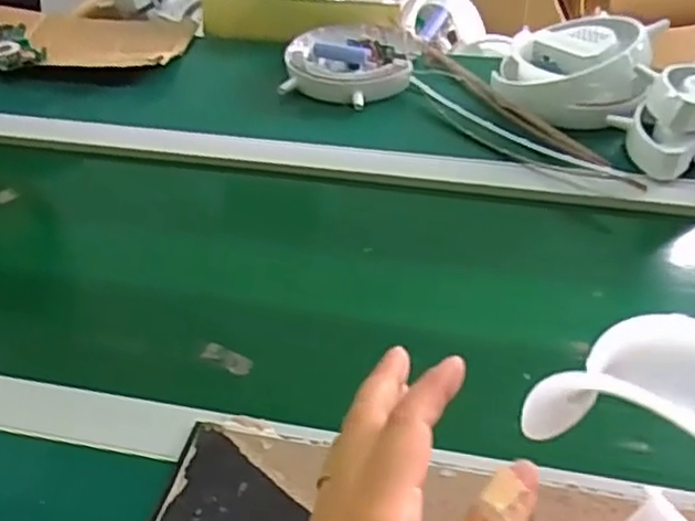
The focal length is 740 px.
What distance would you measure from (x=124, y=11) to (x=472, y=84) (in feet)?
1.799

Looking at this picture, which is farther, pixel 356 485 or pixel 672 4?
pixel 672 4

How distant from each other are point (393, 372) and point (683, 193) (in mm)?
450

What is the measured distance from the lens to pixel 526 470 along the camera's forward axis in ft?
0.876

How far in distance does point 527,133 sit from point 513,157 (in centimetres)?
4.7

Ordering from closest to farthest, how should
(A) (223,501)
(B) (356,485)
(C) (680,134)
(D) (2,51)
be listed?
(B) (356,485), (A) (223,501), (C) (680,134), (D) (2,51)

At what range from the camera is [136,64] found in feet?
2.791

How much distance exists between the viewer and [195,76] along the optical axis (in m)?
0.857

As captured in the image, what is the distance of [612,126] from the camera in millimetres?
731

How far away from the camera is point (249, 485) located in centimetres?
42.9

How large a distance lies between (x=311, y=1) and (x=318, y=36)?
0.277ft

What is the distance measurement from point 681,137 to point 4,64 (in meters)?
0.734

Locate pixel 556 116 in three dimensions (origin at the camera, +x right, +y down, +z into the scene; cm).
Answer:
(21.6, -14.9, 76.2)

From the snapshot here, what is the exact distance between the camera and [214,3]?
0.948 m

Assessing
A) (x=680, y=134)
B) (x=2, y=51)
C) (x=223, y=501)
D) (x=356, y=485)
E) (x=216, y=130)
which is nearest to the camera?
(x=356, y=485)

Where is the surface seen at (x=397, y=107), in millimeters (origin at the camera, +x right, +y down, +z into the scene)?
(54, -165, 793)

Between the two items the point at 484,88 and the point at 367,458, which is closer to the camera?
the point at 367,458

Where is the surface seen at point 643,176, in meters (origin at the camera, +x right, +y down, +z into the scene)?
(0.275, -0.078, 0.685)

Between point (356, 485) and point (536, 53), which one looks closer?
point (356, 485)

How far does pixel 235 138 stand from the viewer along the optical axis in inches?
29.86

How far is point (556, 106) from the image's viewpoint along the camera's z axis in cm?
76.0

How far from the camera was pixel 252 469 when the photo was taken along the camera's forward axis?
0.436m
